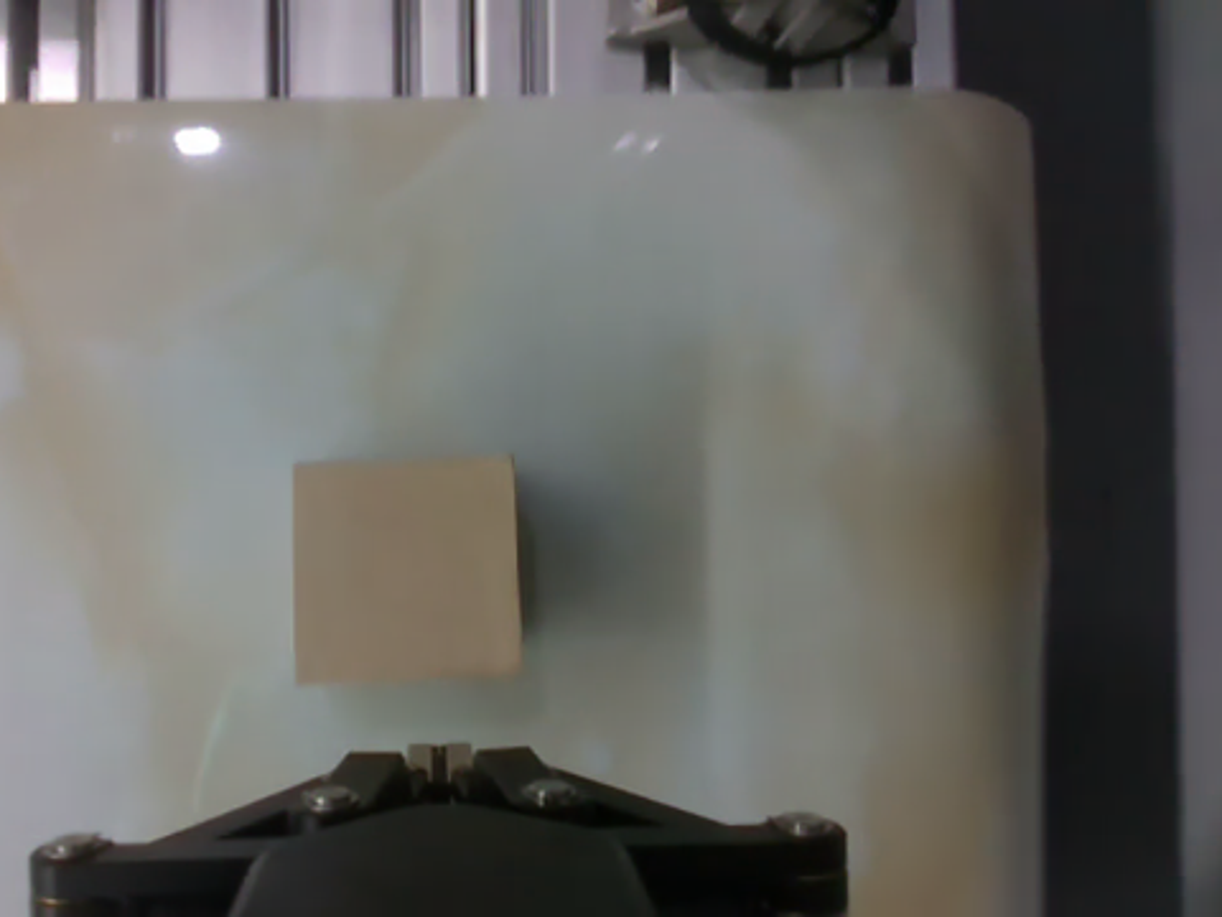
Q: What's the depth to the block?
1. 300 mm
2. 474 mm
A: 1
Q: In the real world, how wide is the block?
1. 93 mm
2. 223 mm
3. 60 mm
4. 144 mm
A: 3
